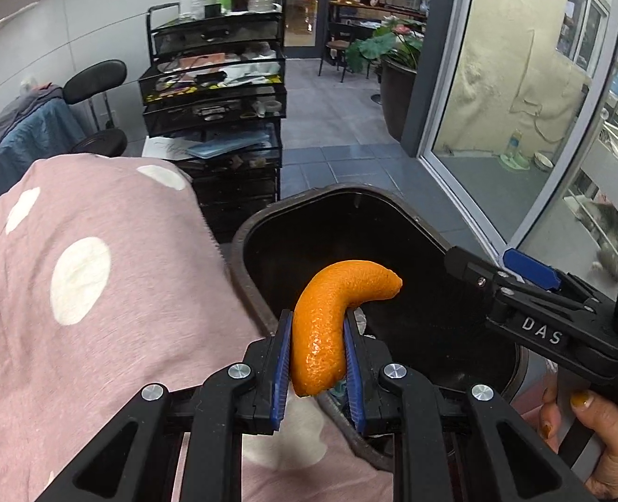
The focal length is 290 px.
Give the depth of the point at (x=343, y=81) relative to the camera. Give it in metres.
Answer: Around 2.85 meters.
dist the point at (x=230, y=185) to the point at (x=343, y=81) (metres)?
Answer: Around 2.67 meters.
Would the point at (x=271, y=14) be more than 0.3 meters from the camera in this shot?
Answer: Yep.
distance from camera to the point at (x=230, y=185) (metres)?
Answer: Around 0.89 meters.
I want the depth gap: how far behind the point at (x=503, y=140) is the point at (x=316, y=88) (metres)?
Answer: Around 1.11 meters.
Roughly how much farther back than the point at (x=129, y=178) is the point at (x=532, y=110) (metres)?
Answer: Around 1.10 meters.
